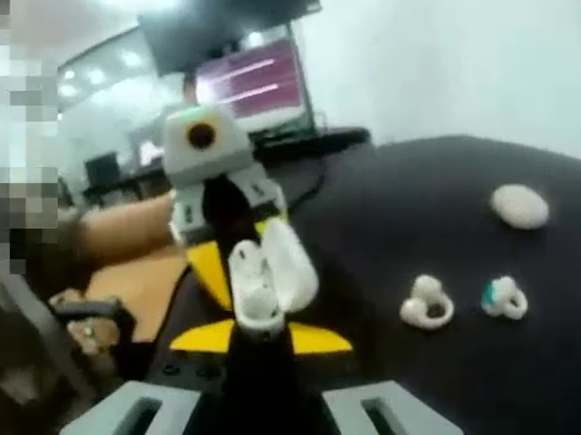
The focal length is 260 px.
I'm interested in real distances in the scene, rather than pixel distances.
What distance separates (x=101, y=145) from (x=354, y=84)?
2.538 meters

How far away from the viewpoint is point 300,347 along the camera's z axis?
0.283 ft

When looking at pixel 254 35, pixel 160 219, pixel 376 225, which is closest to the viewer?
pixel 376 225

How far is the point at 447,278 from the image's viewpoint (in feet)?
0.458

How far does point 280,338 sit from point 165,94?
2.805 m

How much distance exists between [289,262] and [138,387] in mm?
78

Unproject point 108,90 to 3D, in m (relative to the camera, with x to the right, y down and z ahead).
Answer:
(-1.930, -1.372, 2.056)

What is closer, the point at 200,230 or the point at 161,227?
the point at 200,230

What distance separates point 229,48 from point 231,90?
149 mm

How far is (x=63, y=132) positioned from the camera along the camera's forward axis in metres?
1.979

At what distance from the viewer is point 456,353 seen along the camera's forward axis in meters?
0.090

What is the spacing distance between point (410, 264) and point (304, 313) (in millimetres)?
81

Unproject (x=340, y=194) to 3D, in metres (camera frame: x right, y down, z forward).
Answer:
(0.066, -0.029, 0.334)

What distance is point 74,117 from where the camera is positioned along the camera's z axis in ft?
6.544

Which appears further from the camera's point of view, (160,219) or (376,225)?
(160,219)

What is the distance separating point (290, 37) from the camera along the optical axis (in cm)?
58.4

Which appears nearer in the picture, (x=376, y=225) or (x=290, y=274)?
(x=290, y=274)

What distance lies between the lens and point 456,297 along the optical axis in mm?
122

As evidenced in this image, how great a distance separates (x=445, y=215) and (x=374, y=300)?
13.1 cm

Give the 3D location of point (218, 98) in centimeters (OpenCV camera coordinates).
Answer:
(-22.0, -37.1, 73.1)

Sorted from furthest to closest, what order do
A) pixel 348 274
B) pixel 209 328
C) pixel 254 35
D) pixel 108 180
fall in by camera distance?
pixel 108 180
pixel 254 35
pixel 348 274
pixel 209 328

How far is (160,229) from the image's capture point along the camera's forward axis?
0.300 meters

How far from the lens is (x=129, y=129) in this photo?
2205 mm
